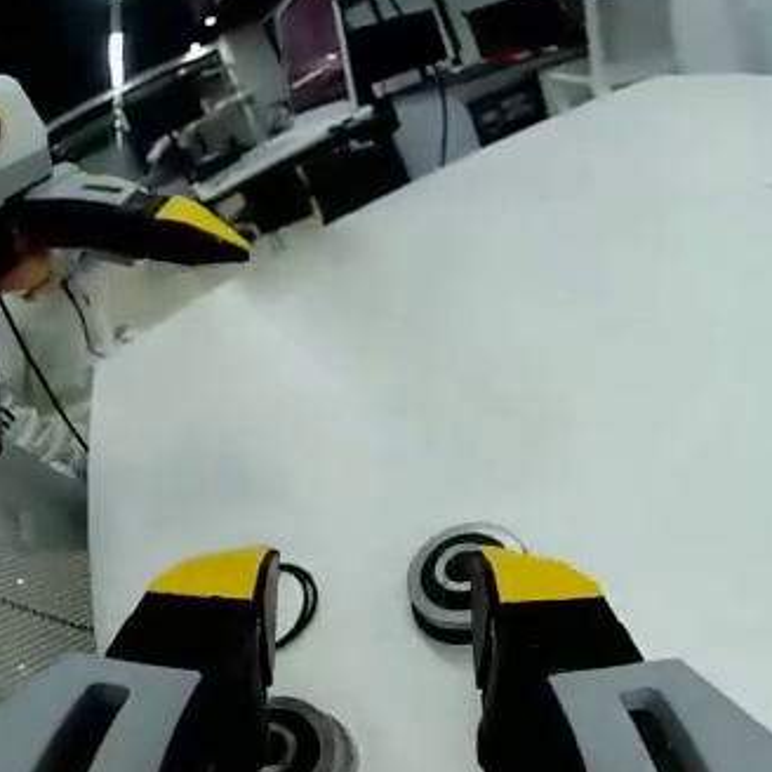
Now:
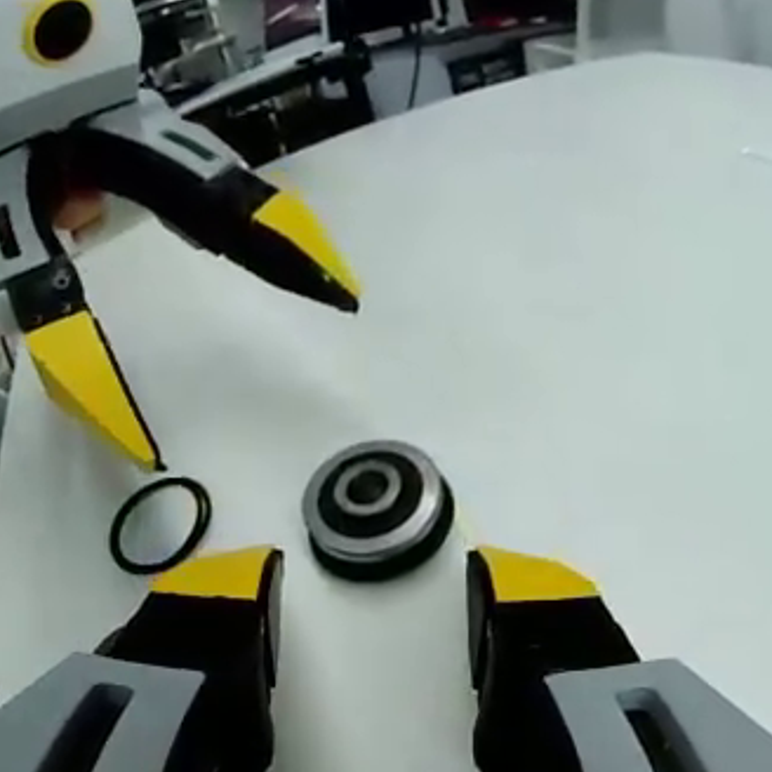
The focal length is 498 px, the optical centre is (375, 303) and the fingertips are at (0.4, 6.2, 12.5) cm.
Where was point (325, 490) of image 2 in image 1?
[427, 567]
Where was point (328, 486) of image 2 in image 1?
[429, 563]
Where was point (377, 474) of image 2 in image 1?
[469, 553]
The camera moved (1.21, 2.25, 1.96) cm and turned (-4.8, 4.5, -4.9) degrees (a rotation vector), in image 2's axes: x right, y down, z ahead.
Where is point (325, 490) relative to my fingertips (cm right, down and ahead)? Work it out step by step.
Match in image 1: (427, 567)
Lens distortion: too large to triangulate
Estimated depth: about 13.9 cm
Right of the camera: about -1.5 cm
Down from the camera: about 5.5 cm
From the fingertips = (right, down, depth) - fingertips = (-1.5, 5.5, 13.9) - (0.4, 6.2, 12.5) = (-1.9, -0.7, 1.4) cm
Between the fingers? maybe
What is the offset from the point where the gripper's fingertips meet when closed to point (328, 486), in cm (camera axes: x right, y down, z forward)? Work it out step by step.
Match in image 1: (429, 563)
Lens distortion: too large to triangulate
Estimated depth: about 14.1 cm
Right of the camera: about -1.4 cm
Down from the camera: about 5.4 cm
From the fingertips = (right, down, depth) - fingertips = (-1.4, 5.4, 14.1) - (0.4, 6.2, 12.5) = (-1.8, -0.8, 1.6) cm
Between the fingers? no
